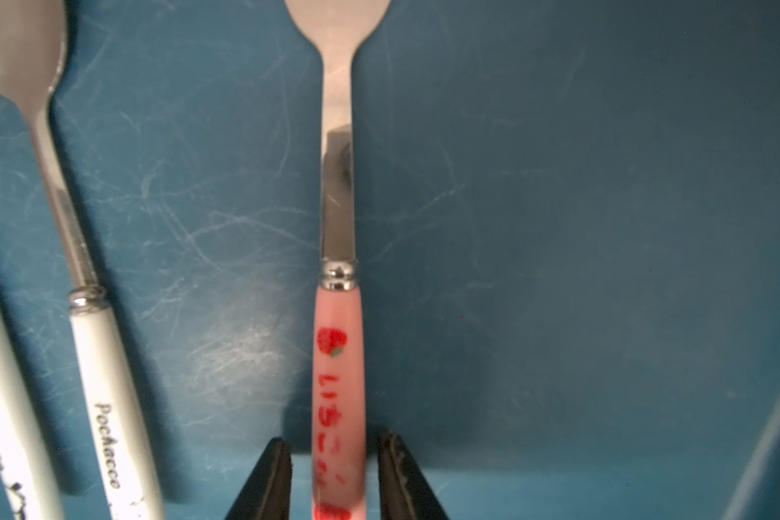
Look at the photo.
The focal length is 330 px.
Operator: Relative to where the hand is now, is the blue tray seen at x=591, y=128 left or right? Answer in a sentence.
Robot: Measured against the claw, the blue tray seen at x=591, y=128 lies right.
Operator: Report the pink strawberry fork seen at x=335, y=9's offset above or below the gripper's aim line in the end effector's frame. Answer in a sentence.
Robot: For the arm to point straight at the pink strawberry fork seen at x=335, y=9, its up/down shift in the gripper frame is 10.2 cm up.
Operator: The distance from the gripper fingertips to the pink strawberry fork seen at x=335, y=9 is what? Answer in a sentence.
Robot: The pink strawberry fork seen at x=335, y=9 is located 10.4 cm from the end effector's fingertips.
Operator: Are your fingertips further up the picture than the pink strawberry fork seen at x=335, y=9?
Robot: No.
